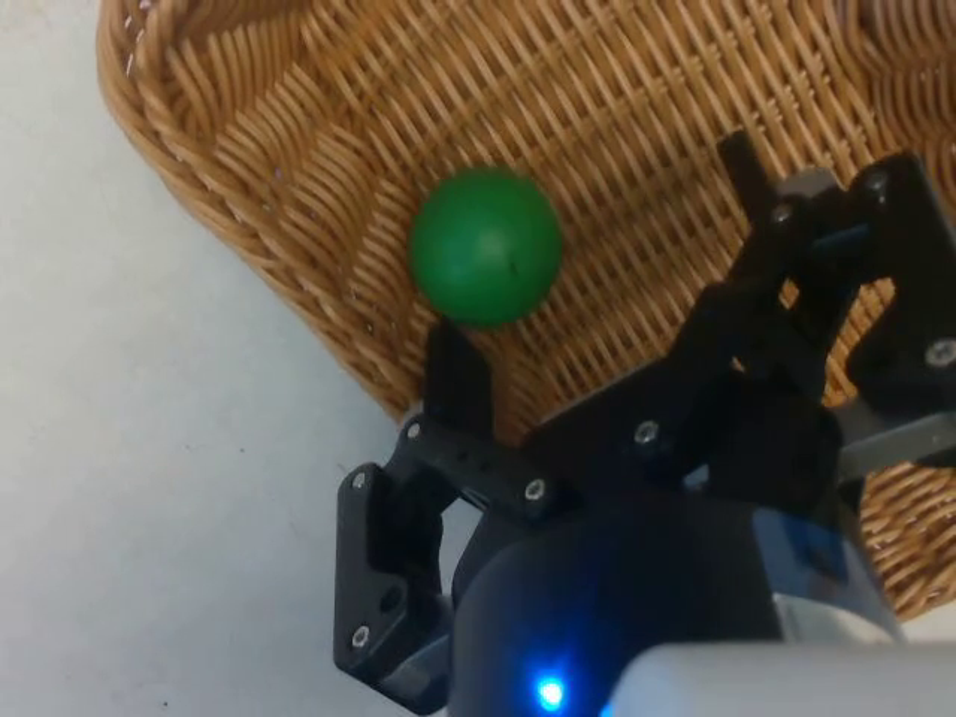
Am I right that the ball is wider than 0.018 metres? yes
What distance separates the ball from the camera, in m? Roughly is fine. Around 0.25 metres.
